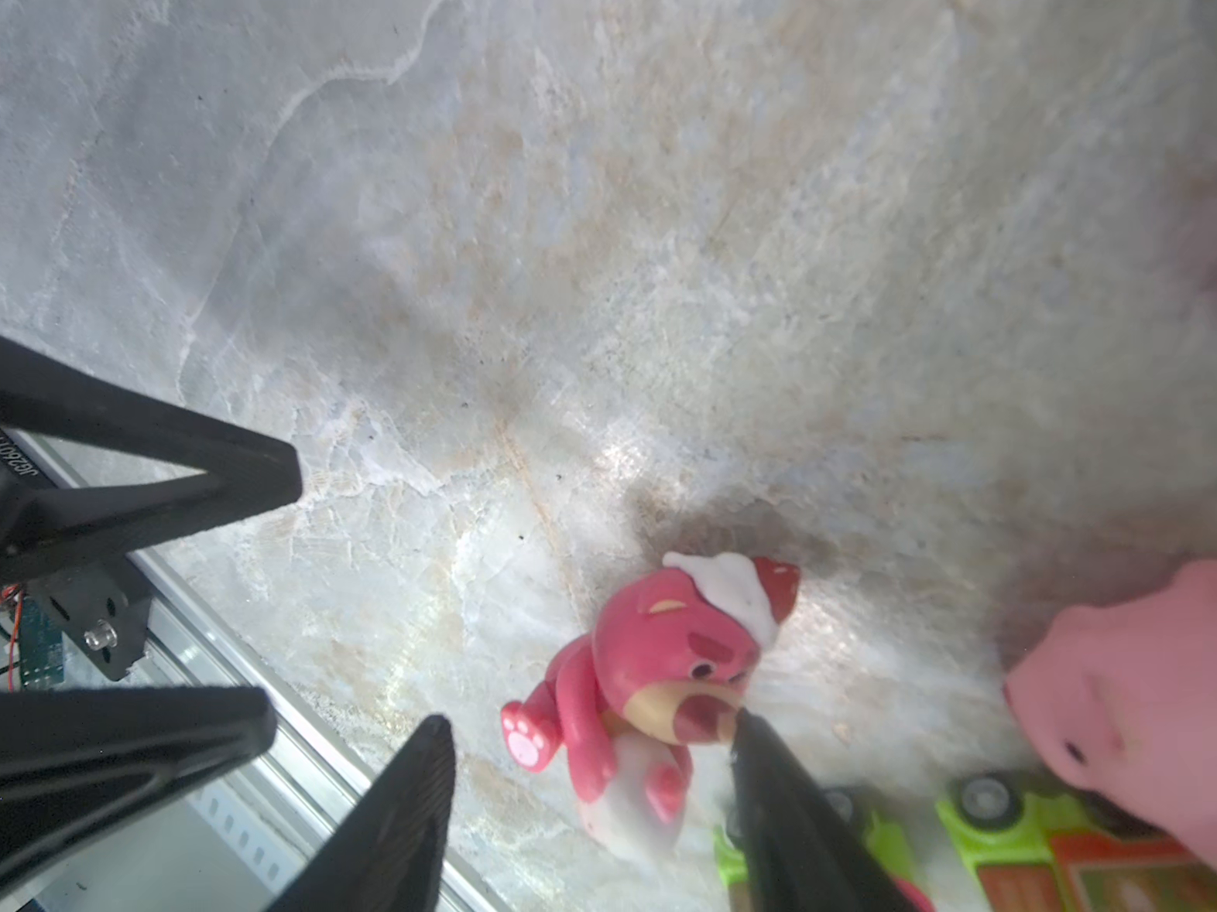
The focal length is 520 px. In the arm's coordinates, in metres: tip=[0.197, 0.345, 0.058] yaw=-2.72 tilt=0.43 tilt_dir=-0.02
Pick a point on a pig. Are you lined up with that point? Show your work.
Pig: at (1192, 701)
Where the gripper would land: (610, 700)
Error right in the image ≈ 0.087 m
Error up in the image ≈ 0.020 m
Image right, in the arm's axes = (cos(yaw), sin(yaw)) = (cos(-2.72), sin(-2.72)) = (-0.912, -0.409)
Image up, in the arm's axes = (-sin(yaw), cos(yaw)) = (0.409, -0.912)
Move = error right × image right + error up × image up = 0.087 × (-0.912, -0.409) + 0.020 × (0.409, -0.912) = (-0.071, -0.054) m
New position = tip + move = (0.197, 0.345) + (-0.071, -0.054) = (0.126, 0.291) m
Distance to move = √((-0.071)² + (-0.054)²) = 0.089 m
Lined up (within 0.02 m)? 0.089 ≥ 0.02, so no
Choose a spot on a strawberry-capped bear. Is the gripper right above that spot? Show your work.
Strawberry-capped bear: at (656, 678)
Where the gripper would land: (610, 700)
Error right in the image ≈ 0.009 m
Error up in the image ≈ 0.007 m
Image right, in the arm's axes = (cos(yaw), sin(yaw)) = (cos(-2.72), sin(-2.72)) = (-0.912, -0.409)
Image up, in the arm's axes = (-sin(yaw), cos(yaw)) = (0.409, -0.912)
Move = error right × image right + error up × image up = 0.009 × (-0.912, -0.409) + 0.007 × (0.409, -0.912) = (-0.005, -0.010) m
New position = tip + move = (0.197, 0.345) + (-0.005, -0.010) = (0.192, 0.335) m
Distance to move = √((-0.005)² + (-0.010)²) = 0.011 m
Lined up (within 0.02 m)? 0.011 < 0.02, so yes
